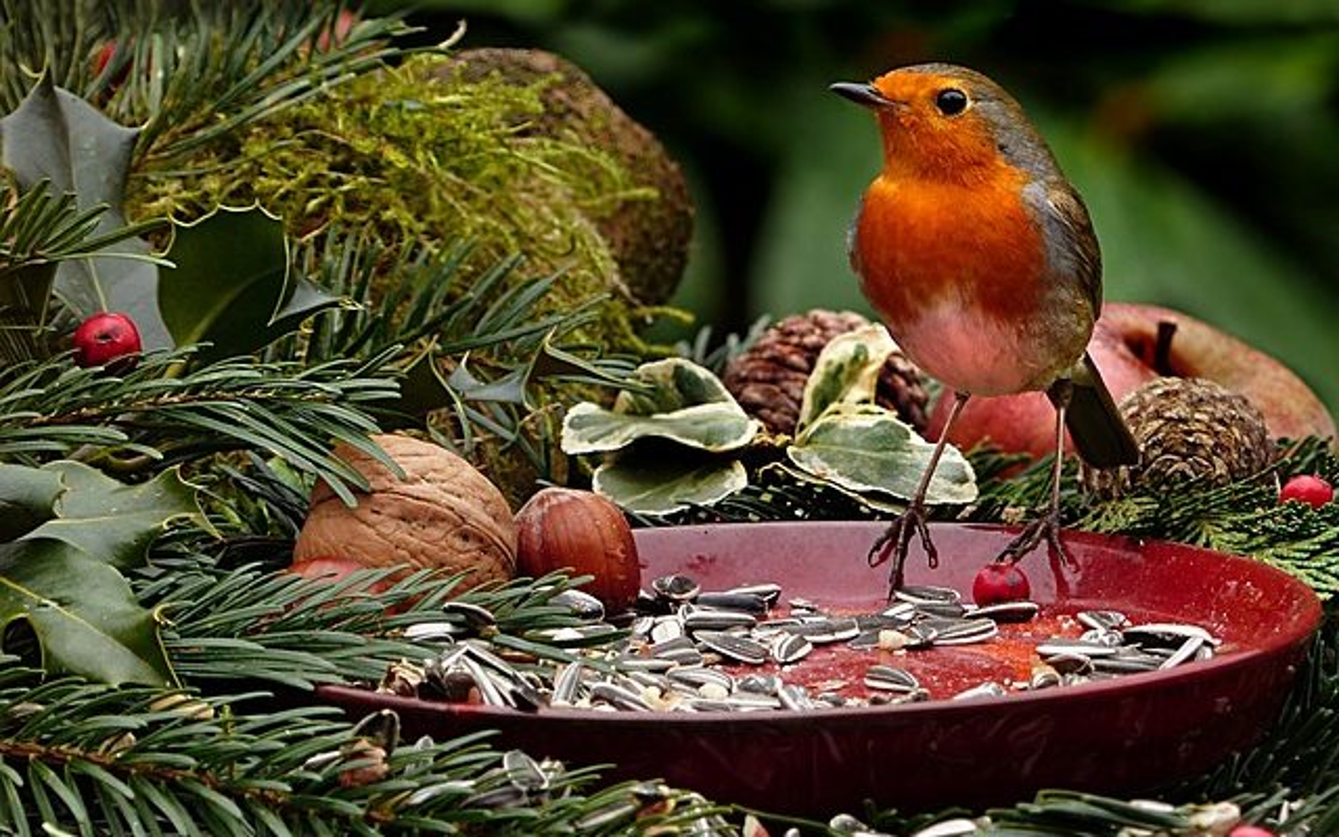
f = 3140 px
Weighing the spot at pixel (1088, 7) against the pile of sunflower seeds for camera distance, the nearer is the pile of sunflower seeds.
From the camera's viewpoint, the farther of the red apple near (1139, 365) and the spot at pixel (553, 505) is the red apple near (1139, 365).
Between the red apple near (1139, 365) and the pile of sunflower seeds near (770, 639), the distance is 22 centimetres.
The pine cone near (793, 367) lies at roughly 70 centimetres from the camera.
From the lens, the nut shell near (415, 515) is about 53 centimetres away.
The distance from the camera to the spot at pixel (775, 302) minus the distance to the spot at pixel (871, 551) comes out to 29 centimetres.
From the pine cone near (793, 367) to the nut shell near (415, 515) it is 18 centimetres.
